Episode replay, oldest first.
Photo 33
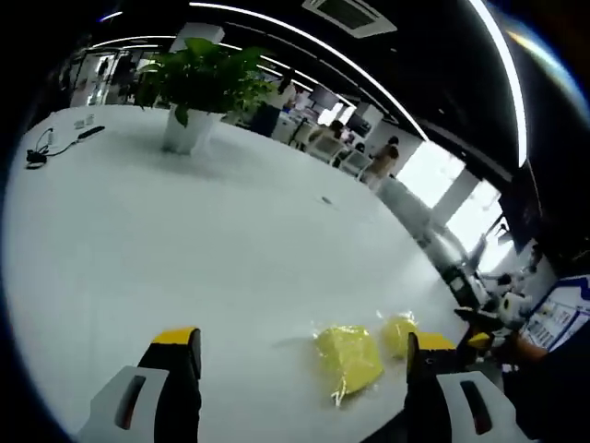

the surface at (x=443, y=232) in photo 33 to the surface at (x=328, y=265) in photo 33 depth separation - 11.2 feet
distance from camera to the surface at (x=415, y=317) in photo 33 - 1.3 feet
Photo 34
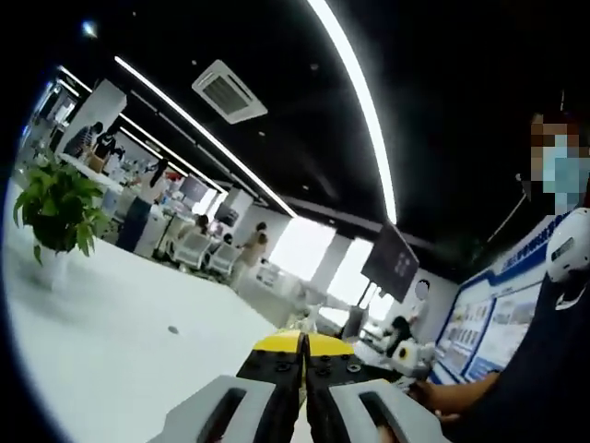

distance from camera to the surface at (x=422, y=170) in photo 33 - 14.7 feet
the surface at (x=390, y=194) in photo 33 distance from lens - 4.2 feet
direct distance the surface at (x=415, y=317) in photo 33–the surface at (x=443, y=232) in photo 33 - 15.0 feet
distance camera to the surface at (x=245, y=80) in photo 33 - 1.1 feet
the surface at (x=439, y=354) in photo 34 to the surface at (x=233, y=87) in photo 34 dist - 16.4 feet
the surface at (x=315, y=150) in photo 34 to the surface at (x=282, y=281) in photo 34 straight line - 9.8 feet
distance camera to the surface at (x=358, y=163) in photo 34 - 7.8 feet
